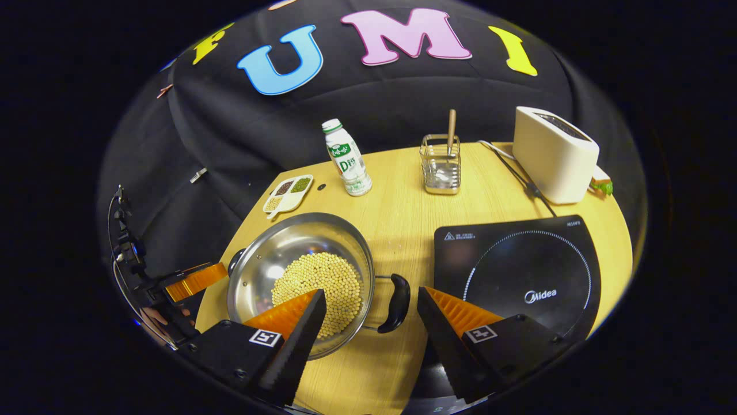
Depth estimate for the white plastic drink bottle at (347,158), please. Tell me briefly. 367 millimetres, roughly.
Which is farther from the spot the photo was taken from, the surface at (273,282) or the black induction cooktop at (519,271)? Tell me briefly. My answer is the surface at (273,282).
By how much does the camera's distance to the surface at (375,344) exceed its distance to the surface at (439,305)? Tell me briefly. I'd say 90 millimetres.
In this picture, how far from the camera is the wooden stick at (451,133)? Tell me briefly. Its depth is about 335 millimetres.
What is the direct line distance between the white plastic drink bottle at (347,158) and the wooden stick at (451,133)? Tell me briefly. Looks like 234 millimetres.
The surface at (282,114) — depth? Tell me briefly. About 538 millimetres from the camera.
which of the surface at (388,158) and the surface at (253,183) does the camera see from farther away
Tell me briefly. The surface at (253,183) sits farther back.
